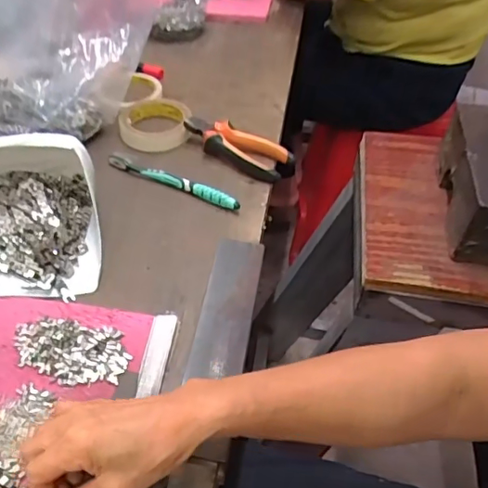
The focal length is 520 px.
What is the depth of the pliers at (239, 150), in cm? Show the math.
Edges: (184, 122), (293, 173)
Real span across the view ≈ 15.3 cm
Span in pixels = sqrt((293 - 184)^2 + (173 - 122)^2) = 120 px
Depth = focal length * real span / span in pixels = 520 * 15.3 / 120 = 66.3 cm
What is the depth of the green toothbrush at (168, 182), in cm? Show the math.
Edges: (109, 156), (240, 206)
Real span across the view ≈ 16.9 cm
Span in pixels = sqrt((240 - 109)^2 + (206 - 156)^2) = 140 px
Depth = focal length * real span / span in pixels = 520 * 16.9 / 140 = 62.8 cm
